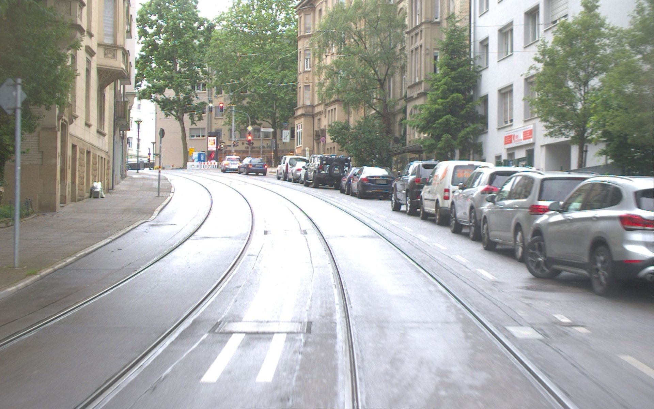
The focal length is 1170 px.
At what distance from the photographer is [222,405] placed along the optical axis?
307 inches

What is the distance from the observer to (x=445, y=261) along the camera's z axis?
66.5 ft

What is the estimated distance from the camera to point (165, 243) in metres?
24.5

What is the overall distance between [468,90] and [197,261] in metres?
41.1

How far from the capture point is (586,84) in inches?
1380

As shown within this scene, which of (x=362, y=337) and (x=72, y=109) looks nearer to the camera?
(x=362, y=337)

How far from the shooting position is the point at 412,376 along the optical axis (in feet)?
29.9

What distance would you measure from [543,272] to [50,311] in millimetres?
8053

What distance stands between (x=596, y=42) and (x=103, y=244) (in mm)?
17428

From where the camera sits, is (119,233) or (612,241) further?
(119,233)

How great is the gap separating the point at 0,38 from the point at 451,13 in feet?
146

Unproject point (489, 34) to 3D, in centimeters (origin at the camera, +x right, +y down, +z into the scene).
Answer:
(847, -848, 6006)

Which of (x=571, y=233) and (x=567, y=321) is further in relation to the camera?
(x=571, y=233)

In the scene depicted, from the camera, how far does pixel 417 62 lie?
248 ft

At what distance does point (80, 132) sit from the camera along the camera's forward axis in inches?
1607

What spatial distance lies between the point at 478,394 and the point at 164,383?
2.31 m

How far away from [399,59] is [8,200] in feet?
146

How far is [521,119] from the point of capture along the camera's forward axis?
2166 inches

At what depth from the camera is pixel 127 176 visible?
6249cm

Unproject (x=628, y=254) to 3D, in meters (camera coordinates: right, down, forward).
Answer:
(3.85, 0.68, 14.80)

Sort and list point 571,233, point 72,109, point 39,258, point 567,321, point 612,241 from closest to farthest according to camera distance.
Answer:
point 567,321, point 612,241, point 571,233, point 39,258, point 72,109

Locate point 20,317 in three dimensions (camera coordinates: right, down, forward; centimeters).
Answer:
(-336, 128, 1290)

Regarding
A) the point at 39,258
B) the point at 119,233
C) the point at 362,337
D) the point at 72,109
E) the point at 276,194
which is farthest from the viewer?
the point at 276,194
